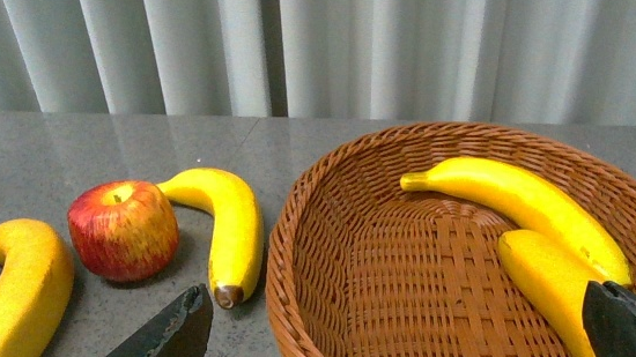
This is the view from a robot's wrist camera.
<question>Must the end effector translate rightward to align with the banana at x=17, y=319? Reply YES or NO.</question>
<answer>NO</answer>
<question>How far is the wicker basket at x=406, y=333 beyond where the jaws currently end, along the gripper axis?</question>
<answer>roughly 12.6 cm</answer>
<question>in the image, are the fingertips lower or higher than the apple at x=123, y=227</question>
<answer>lower</answer>
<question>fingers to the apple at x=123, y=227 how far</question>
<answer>roughly 26.6 cm</answer>
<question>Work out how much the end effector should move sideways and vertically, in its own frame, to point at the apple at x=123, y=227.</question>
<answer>left by 16.1 cm, down by 10.8 cm</answer>
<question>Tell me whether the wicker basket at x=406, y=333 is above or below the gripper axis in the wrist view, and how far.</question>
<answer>down by 14.8 cm</answer>
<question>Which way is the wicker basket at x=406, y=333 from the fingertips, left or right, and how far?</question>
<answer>right by 2.8 cm</answer>
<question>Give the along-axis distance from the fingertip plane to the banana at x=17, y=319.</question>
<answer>roughly 11.5 cm</answer>
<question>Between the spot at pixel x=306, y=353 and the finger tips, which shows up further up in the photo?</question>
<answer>the finger tips</answer>
